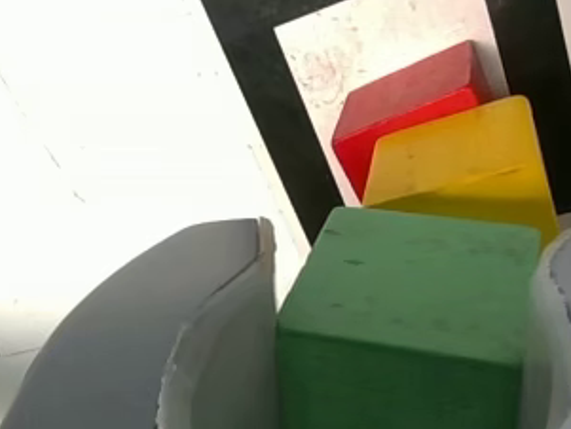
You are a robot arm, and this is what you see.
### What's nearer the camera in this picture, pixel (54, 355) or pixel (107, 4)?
Pixel (54, 355)

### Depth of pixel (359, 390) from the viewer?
11.4 cm

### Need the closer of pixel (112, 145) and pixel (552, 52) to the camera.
Pixel (552, 52)

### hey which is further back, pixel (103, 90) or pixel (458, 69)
Pixel (103, 90)

